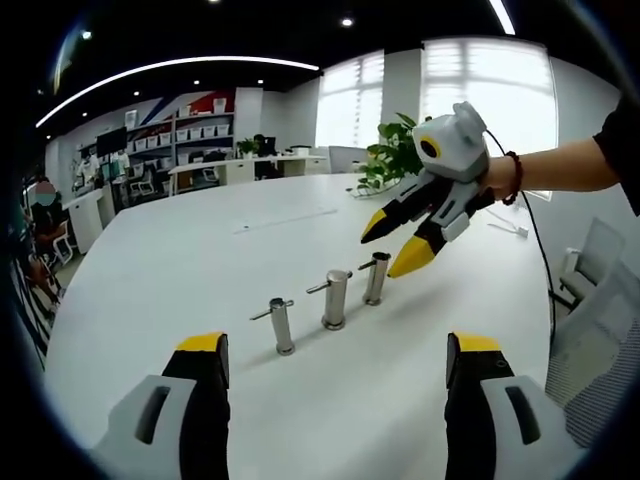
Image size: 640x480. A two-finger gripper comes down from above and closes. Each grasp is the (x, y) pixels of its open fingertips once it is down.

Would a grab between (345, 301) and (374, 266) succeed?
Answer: No

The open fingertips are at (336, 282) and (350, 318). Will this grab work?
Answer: Yes

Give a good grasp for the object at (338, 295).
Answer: [[313, 298], [353, 305]]

